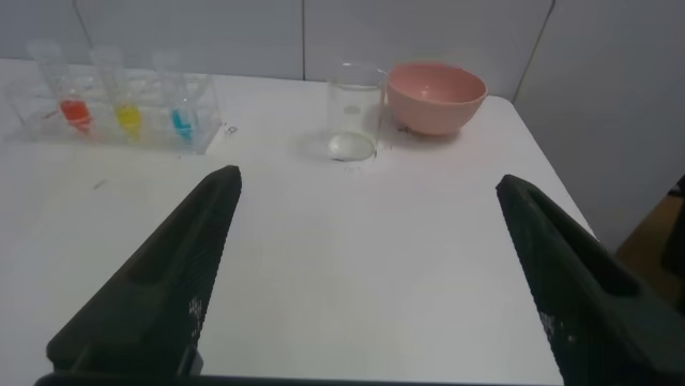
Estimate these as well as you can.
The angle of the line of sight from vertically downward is 48 degrees.
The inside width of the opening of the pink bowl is 14.1 cm.
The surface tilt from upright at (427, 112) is 19 degrees.
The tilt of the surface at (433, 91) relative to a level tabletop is 54 degrees.
